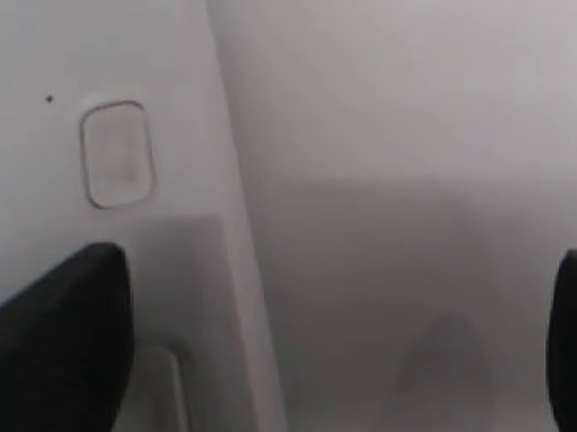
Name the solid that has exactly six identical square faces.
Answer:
A cube
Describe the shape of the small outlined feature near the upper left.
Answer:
It is an upright rectangle with rounded corners.
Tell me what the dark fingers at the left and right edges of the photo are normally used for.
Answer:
Gripping and holding objects
how far the spot at (10, 76) from the spot at (152, 413)
Answer:
roughly 6.0 cm
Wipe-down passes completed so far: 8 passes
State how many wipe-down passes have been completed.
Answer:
8 passes
Tell me which of the spot at (464, 30) and the spot at (152, 413) is more distant from the lens.
Answer:
the spot at (464, 30)
Kindly provide the distance between the spot at (215, 169) and the spot at (75, 422).
Answer:
roughly 4.4 cm
What is the depth value of the spot at (497, 93)?
Answer:
roughly 14.7 cm
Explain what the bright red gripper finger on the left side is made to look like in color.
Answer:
It isn't red; it's black.
